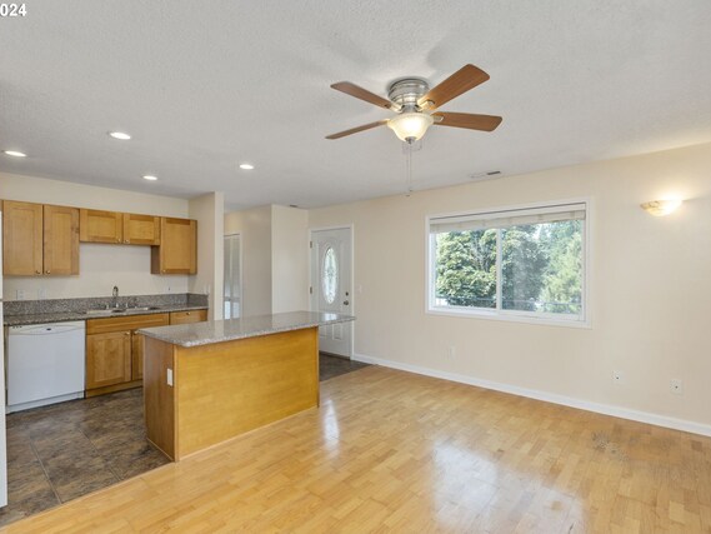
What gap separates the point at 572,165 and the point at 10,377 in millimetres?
5837

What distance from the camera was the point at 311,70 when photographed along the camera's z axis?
1947 mm

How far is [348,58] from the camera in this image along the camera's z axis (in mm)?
1816

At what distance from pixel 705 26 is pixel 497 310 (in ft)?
10.3

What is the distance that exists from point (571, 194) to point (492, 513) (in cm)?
300

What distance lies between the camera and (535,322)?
154 inches

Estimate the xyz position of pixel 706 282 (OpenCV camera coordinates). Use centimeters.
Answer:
(292, 12, 297)

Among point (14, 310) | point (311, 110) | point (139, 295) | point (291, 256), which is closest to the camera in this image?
point (311, 110)

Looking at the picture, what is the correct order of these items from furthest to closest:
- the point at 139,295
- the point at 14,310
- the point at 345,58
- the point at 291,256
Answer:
the point at 291,256 → the point at 139,295 → the point at 14,310 → the point at 345,58

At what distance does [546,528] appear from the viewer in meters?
1.96

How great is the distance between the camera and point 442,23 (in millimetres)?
1558

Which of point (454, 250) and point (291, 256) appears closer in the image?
point (454, 250)

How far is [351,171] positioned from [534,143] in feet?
5.86

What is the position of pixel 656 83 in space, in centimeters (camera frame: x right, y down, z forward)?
(168, -102, 200)

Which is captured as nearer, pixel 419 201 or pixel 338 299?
pixel 419 201

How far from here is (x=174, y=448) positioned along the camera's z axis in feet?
9.00

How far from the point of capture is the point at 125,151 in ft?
11.0

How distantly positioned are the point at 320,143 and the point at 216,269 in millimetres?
2750

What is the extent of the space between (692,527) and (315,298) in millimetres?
5074

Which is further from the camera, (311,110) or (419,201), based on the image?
(419,201)

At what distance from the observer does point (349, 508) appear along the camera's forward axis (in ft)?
7.12

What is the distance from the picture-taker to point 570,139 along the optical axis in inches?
114

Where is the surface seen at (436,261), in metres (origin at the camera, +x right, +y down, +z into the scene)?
(1.09, -0.07, 4.88)
